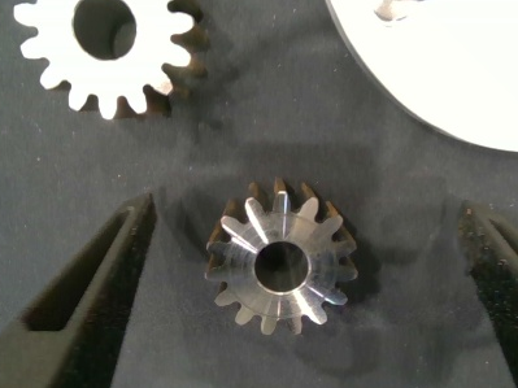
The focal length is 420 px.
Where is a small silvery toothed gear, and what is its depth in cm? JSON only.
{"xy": [111, 30], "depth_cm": 11.9}
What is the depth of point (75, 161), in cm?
13.2
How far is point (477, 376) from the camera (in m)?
0.157
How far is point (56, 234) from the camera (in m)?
0.138
